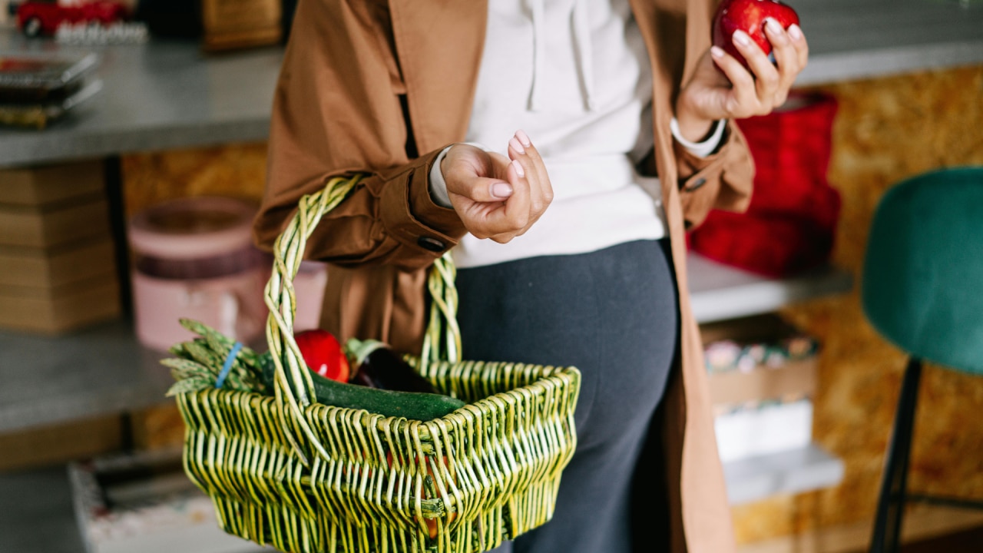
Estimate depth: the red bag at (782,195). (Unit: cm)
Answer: 206.1 cm
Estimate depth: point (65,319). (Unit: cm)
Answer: 197.8 cm
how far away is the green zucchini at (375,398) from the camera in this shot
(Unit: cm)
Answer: 131.1 cm
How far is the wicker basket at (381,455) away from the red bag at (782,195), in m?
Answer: 0.991 m
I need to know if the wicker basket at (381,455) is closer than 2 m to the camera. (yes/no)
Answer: Yes
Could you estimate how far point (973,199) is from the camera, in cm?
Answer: 186.4 cm
